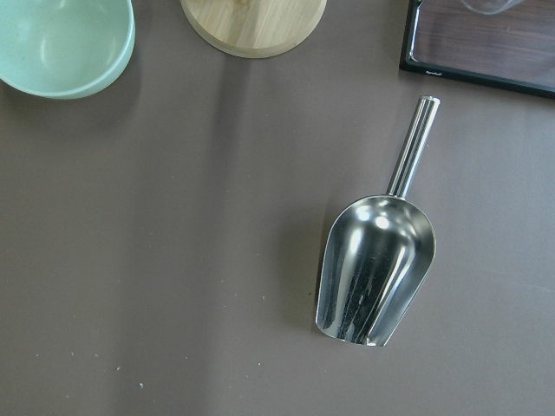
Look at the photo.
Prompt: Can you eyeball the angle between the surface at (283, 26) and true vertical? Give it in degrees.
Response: 87

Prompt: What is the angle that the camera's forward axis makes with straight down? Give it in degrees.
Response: 4

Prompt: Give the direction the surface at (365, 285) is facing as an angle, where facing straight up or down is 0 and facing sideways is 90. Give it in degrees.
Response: 9

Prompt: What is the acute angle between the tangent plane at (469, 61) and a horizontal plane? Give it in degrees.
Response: 2

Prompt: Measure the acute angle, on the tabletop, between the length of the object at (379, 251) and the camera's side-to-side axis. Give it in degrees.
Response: 74

